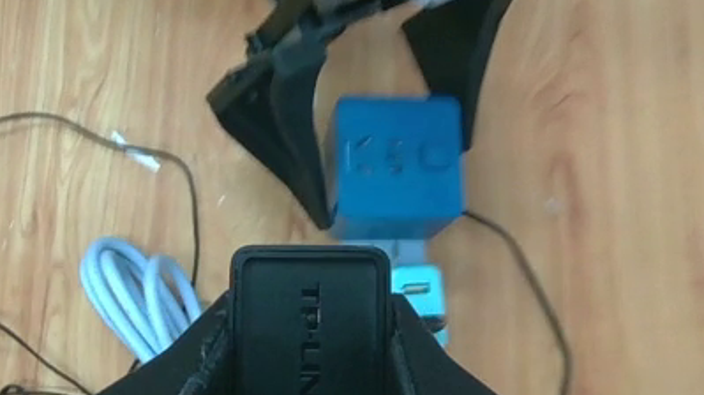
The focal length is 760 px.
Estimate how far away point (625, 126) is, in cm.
46.2
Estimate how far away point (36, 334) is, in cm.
40.5
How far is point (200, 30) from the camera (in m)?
0.45
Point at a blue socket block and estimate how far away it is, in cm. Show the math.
Pixel: (397, 136)
Opposite edges: (330, 168), (459, 168)
Apparent size = 459 - 330 = 129 px
Actual size ~ 6.0 cm
Depth = focal length * actual size / apparent size = 760 * 6.0 / 129 = 35.3 cm
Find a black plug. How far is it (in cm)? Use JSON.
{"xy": [307, 305], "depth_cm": 12.1}
